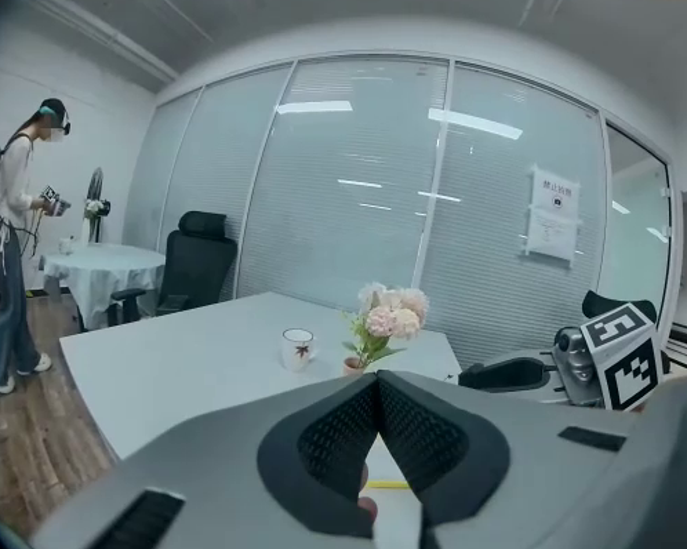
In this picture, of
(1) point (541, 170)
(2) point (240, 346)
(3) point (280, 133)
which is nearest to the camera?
(2) point (240, 346)

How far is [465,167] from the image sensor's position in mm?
898

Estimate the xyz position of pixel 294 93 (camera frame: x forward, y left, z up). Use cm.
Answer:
(116.8, 38.7, 124.2)

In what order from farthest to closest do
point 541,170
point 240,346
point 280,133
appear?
1. point 280,133
2. point 541,170
3. point 240,346

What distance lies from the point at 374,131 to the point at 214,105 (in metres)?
1.54

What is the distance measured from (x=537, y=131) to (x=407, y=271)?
1.16 m

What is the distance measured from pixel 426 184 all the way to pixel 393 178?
7.03 inches

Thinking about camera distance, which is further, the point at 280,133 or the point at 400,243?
the point at 280,133

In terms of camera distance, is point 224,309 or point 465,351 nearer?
point 224,309

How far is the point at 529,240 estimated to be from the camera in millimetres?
816

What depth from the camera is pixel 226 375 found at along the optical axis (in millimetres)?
449

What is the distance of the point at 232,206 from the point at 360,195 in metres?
0.90

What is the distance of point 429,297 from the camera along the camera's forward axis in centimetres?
100.6

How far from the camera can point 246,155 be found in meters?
1.30

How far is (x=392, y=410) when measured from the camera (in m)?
0.08

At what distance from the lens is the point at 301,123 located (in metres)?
1.16

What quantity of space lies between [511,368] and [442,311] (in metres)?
0.87

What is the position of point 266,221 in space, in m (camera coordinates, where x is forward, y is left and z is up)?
(1.265, 0.481, 0.325)

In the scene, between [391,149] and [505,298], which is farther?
[391,149]

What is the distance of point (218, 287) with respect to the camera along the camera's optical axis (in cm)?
129.1

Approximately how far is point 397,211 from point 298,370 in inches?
33.87

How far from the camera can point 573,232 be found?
71.7cm

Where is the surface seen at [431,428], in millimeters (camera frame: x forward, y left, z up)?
(59, -28, -54)
